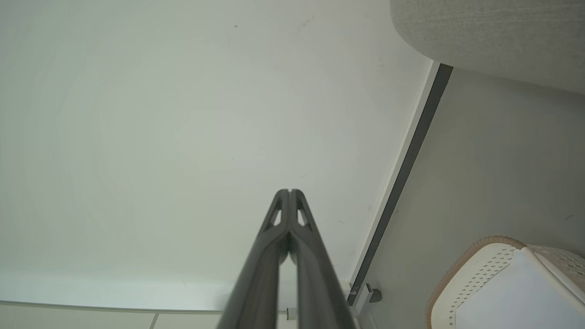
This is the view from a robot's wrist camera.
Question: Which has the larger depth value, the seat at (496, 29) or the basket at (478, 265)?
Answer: The basket

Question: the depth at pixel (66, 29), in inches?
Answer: Around 20.7 inches

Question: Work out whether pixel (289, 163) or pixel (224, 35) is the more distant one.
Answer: Pixel (289, 163)

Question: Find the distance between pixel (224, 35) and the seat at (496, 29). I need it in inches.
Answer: Around 21.4 inches

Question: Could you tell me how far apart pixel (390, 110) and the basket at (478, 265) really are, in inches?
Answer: Around 18.1 inches

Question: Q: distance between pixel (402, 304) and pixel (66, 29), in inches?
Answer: Around 49.8 inches

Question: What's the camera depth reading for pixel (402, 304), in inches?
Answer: Around 29.9 inches

